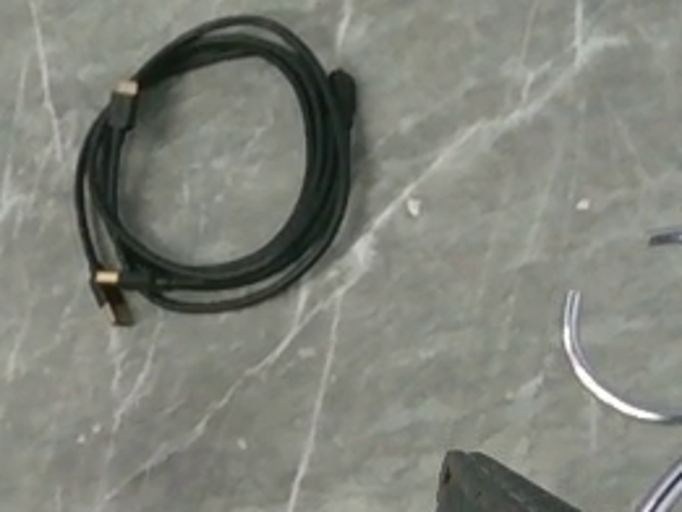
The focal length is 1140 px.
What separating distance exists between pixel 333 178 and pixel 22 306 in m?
0.19

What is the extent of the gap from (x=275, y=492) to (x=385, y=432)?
0.06 meters

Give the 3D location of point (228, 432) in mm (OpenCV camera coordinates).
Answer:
(-57, 87, 557)

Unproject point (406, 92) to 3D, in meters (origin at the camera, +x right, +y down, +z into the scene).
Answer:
(0.029, -0.079, 0.577)

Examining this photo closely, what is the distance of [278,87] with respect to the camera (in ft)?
1.98

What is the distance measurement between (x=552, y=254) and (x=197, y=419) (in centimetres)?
18.7

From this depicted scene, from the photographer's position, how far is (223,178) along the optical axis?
59.9 cm

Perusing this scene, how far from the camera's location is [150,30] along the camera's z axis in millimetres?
645

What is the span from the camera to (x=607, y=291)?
1.690 feet

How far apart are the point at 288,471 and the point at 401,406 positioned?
62 mm

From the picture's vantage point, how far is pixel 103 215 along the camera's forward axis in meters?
0.60

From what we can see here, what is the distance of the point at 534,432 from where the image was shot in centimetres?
50.7

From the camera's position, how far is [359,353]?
1.788 feet

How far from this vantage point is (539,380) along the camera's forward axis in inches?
20.22

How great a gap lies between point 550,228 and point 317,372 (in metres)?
0.12

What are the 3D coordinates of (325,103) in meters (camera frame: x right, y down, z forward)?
(-0.010, -0.075, 0.576)

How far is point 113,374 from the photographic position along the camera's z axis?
58.9cm

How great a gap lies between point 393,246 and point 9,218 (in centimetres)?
23.4
